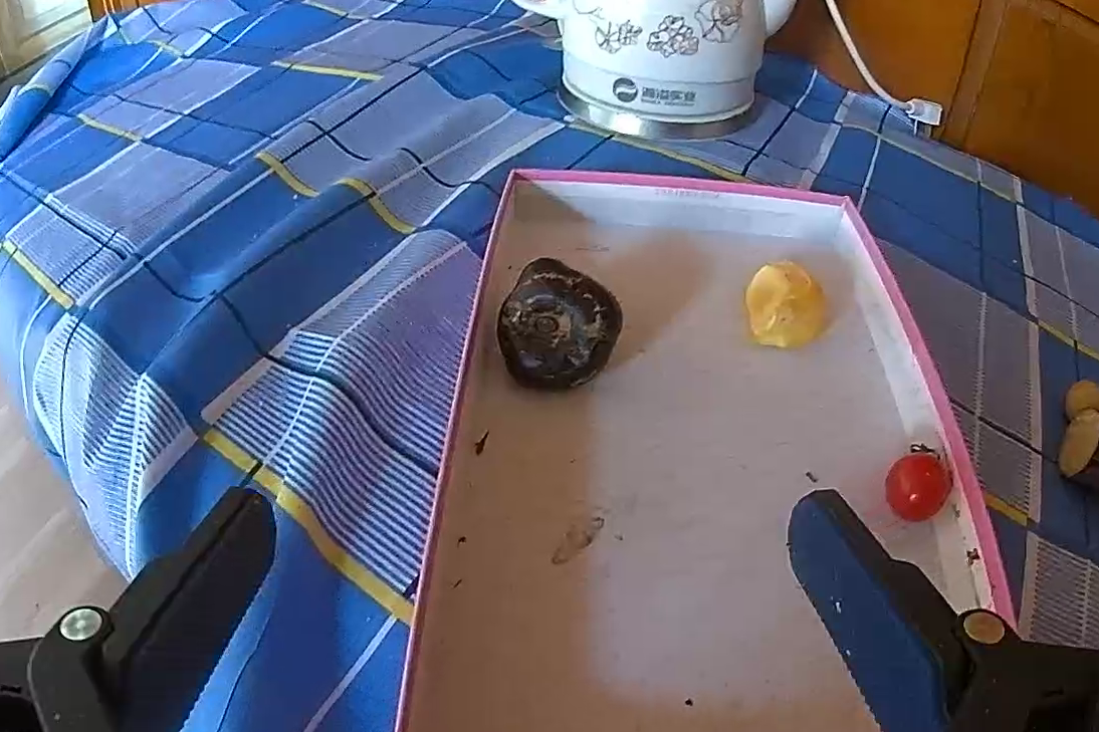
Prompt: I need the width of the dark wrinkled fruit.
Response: Approx. 4.7 centimetres

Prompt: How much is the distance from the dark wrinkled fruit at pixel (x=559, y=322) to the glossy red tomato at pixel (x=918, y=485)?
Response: Approx. 15.2 centimetres

